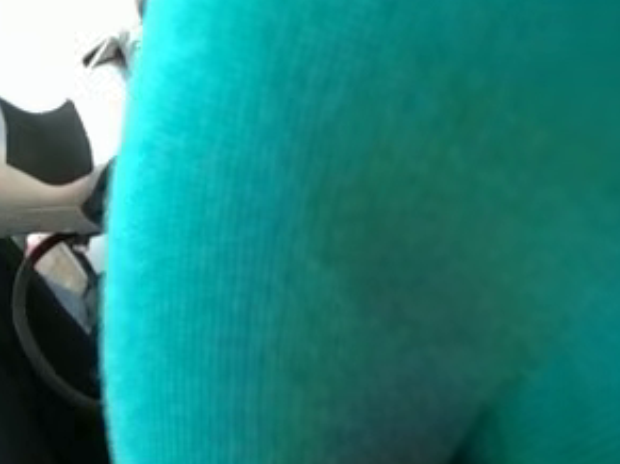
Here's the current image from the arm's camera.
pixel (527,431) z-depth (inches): 2.2
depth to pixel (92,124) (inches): 14.6
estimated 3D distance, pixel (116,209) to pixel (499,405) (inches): 1.1
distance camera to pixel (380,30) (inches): 1.8
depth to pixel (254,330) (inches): 1.9
